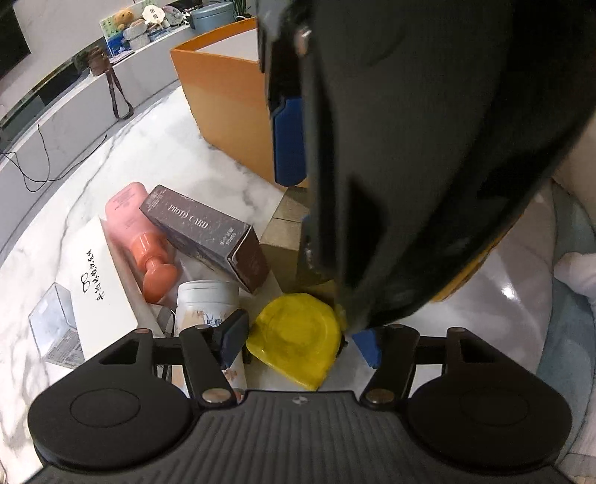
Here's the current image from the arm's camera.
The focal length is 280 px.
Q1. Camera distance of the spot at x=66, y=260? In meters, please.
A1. Around 0.220 meters.

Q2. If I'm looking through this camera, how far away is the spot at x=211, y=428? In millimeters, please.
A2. That's 46 millimeters.

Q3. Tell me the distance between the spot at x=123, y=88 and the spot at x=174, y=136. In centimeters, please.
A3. Best guess: 131.0 centimeters.

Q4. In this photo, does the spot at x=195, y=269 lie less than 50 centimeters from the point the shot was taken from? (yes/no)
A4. Yes

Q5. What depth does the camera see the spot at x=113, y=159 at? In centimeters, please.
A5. Its depth is about 29.4 centimeters.

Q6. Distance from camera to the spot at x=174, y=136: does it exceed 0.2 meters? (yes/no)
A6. Yes

